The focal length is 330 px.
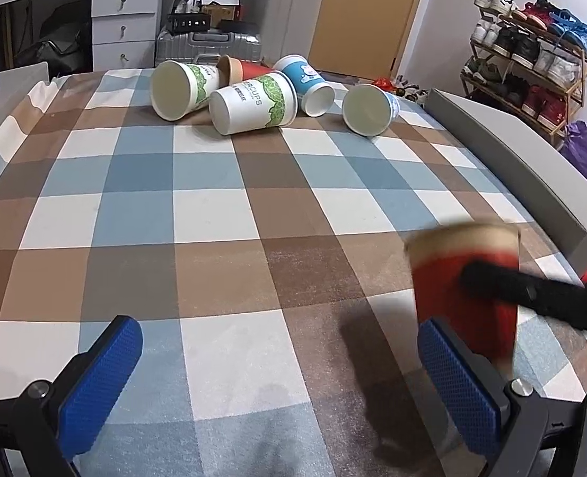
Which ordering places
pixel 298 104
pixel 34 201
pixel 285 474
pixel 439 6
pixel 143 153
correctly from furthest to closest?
pixel 439 6
pixel 298 104
pixel 143 153
pixel 34 201
pixel 285 474

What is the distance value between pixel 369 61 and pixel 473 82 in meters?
0.97

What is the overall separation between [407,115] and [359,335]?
1.589 feet

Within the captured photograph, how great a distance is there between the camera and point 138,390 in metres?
0.14

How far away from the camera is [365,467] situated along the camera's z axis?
141 mm

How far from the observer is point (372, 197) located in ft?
1.05

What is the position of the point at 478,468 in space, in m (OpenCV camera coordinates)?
(0.118, 0.145, 0.142)

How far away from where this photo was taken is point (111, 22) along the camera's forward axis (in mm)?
1131

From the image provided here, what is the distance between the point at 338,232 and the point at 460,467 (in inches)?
8.00

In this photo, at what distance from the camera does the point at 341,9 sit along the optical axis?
1784 millimetres

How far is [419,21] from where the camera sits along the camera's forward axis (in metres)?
1.92

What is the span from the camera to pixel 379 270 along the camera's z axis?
0.25 metres

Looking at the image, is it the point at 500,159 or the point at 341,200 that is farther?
the point at 500,159

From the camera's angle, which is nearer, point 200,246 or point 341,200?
point 200,246

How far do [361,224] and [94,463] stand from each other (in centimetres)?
26.6

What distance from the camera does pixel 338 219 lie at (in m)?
0.28

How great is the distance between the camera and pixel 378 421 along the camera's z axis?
6.39 inches

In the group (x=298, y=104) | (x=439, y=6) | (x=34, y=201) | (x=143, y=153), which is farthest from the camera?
(x=439, y=6)

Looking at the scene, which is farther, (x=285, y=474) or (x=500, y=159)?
(x=500, y=159)

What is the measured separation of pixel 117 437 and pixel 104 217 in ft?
0.54

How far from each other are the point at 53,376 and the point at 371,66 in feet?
8.32

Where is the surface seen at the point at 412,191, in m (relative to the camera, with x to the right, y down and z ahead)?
(0.135, -0.053, 0.351)

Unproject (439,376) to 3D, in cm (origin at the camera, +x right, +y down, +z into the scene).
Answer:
(4.8, 4.5, 9.2)
